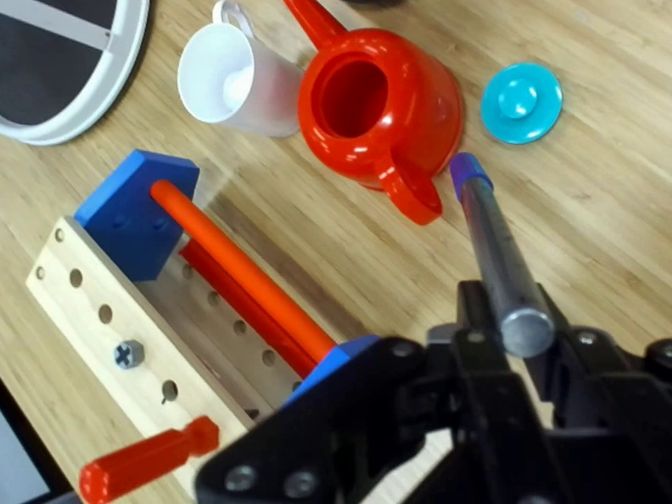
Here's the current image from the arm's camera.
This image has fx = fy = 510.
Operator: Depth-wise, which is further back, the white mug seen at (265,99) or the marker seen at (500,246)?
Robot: The white mug
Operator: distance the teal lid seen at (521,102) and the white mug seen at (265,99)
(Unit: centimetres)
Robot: 18.5 cm
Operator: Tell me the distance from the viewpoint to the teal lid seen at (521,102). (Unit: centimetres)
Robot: 35.8 cm
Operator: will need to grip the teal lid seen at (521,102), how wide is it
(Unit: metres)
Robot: 0.058 m
